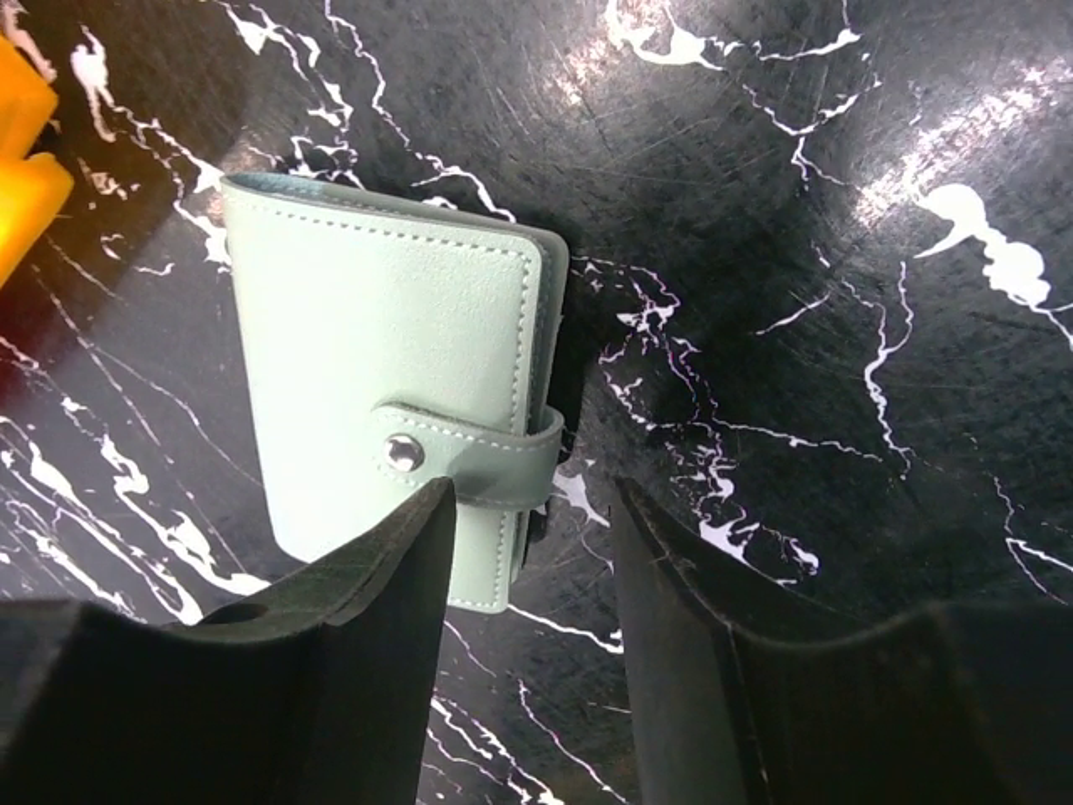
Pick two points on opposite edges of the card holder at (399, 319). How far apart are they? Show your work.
True span ~ 7.9 cm
Edges: (247, 366), (561, 428)
Apparent span = sqrt((561 - 247)**2 + (428 - 366)**2) = 320 px
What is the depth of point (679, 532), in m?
0.109
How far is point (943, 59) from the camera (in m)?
0.104
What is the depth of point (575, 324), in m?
0.148
